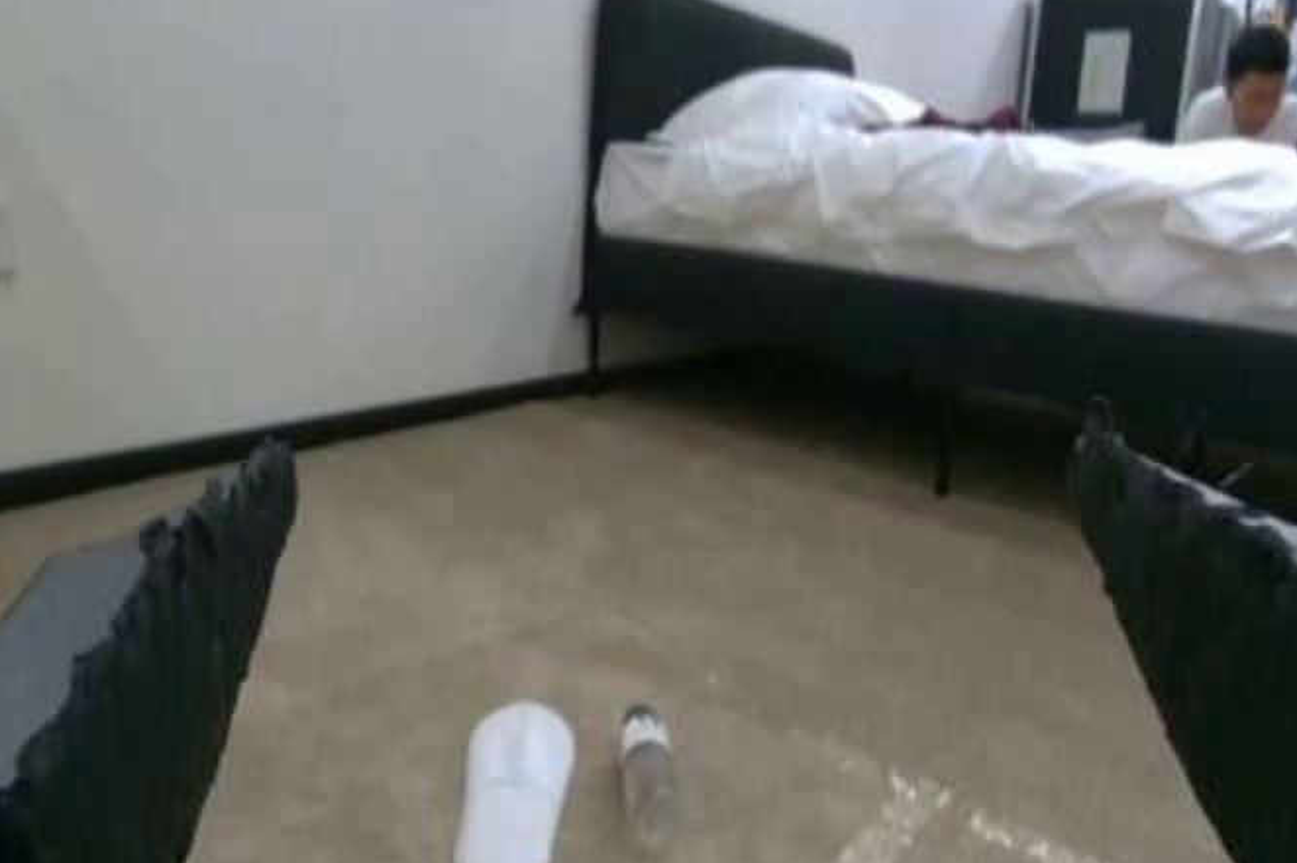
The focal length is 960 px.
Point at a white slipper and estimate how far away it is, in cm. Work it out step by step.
Pixel: (522, 750)
Edge pixels: (465, 786), (564, 800)
Size in pixels = sqrt((564 - 465)^2 + (800 - 786)^2) = 100 px
True size ≈ 10.0 cm
Depth = focal length * true size / size in pixels = 960 * 10.0 / 100 = 96.0 cm
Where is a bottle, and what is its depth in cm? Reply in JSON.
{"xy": [646, 760], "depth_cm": 94.2}
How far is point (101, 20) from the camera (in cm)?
156.6
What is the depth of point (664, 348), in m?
2.97
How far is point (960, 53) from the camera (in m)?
4.42
